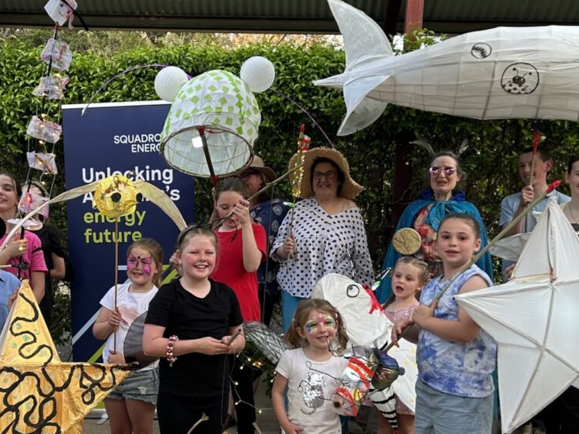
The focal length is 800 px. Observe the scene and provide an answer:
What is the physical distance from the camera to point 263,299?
4962mm

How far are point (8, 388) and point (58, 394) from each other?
0.20 meters

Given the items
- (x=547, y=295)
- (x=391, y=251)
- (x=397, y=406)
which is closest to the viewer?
(x=547, y=295)

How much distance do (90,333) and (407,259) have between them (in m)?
2.22

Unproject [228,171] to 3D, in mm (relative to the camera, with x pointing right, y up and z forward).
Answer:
(-357, 268, 4669)

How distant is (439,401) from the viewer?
3317 millimetres

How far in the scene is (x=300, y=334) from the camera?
3445 mm

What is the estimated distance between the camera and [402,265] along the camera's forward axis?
4201 mm

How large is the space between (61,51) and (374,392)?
2.62 m

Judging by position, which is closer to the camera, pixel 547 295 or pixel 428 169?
pixel 547 295

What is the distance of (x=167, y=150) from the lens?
4.70m

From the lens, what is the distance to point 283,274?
4620mm

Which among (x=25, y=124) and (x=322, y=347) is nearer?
(x=322, y=347)

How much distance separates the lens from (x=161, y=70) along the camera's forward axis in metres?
5.28

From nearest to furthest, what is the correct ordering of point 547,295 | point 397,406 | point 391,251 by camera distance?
point 547,295, point 397,406, point 391,251

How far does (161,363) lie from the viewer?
340 cm

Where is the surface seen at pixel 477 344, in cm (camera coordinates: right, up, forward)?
(75, -51, 334)

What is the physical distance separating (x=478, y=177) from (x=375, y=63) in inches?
63.1

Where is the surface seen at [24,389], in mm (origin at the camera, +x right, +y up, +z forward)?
(-1012, -666, 2959)

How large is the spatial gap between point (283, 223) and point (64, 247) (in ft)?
5.73

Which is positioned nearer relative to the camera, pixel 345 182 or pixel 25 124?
pixel 345 182

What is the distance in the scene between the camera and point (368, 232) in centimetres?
593

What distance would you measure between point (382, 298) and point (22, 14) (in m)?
7.05
